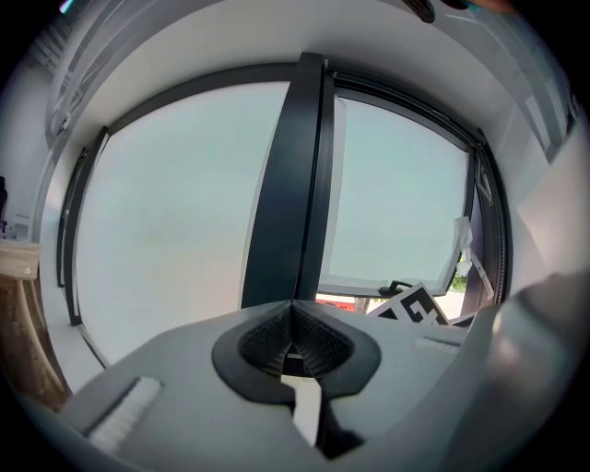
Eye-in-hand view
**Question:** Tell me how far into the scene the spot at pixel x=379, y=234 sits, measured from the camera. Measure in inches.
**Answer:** 18.9in.

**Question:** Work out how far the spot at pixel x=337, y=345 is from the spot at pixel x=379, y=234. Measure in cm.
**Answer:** 52.1cm.

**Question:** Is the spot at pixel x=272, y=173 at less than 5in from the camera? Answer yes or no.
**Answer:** No.

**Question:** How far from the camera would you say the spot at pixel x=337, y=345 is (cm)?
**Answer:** 6.2cm.

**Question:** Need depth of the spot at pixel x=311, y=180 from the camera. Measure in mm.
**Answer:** 210mm.

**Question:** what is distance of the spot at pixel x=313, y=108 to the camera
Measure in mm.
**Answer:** 221mm.

